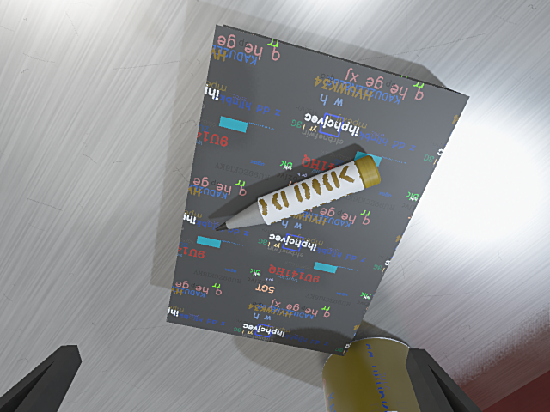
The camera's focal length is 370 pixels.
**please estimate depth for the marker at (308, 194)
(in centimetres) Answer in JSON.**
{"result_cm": 17.4}

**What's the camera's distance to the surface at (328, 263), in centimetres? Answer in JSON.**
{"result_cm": 20.9}

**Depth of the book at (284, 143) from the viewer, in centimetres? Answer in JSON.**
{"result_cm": 17.7}

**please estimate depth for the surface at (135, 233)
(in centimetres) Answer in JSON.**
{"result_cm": 23.0}

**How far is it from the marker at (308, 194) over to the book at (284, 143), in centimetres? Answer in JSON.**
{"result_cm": 2.7}

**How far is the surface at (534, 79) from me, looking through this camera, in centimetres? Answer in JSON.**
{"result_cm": 18.7}

